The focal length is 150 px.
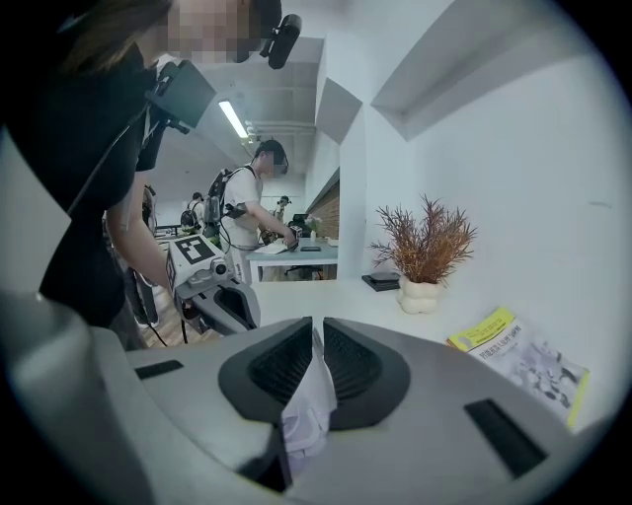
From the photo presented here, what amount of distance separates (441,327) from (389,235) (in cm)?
37.6

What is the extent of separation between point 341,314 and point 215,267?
0.280 meters

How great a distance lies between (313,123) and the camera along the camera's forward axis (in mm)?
2432

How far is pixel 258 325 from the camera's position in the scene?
0.178m

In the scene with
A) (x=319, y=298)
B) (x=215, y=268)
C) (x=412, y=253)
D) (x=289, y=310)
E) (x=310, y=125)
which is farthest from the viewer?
(x=310, y=125)

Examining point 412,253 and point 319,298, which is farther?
point 319,298

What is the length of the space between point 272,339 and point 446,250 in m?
0.320

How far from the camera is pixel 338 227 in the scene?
1.722m

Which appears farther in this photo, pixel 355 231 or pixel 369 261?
pixel 355 231

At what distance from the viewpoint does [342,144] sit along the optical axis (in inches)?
31.70

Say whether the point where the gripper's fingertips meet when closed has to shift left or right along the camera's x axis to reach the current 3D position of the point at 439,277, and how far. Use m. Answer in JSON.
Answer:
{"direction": "right", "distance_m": 0.277}

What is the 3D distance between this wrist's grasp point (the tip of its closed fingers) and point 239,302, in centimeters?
16.1

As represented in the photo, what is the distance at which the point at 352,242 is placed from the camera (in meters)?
0.695

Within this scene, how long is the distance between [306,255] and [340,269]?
0.953ft

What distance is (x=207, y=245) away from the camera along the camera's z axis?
226 millimetres

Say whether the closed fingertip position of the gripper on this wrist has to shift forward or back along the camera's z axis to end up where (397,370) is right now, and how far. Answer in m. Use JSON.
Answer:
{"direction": "back", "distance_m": 0.064}

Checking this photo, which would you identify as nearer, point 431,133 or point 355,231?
point 431,133

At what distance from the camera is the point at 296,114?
2300 millimetres

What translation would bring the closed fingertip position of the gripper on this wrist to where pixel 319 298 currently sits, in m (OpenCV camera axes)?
(0.010, 0.088, 0.309)

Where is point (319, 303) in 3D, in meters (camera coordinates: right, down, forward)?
(0.003, 0.145, 0.387)

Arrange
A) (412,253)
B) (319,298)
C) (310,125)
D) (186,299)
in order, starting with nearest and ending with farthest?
(186,299), (412,253), (319,298), (310,125)

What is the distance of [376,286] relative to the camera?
0.448 m

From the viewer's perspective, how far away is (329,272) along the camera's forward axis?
220.4 centimetres

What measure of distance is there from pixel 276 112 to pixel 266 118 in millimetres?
264

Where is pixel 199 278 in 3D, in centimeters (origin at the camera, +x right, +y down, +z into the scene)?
(-17.7, 4.4, 18.7)

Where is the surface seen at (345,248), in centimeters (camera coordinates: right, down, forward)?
(15.0, -0.7, 82.1)

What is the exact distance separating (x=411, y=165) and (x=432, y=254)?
17.69 inches
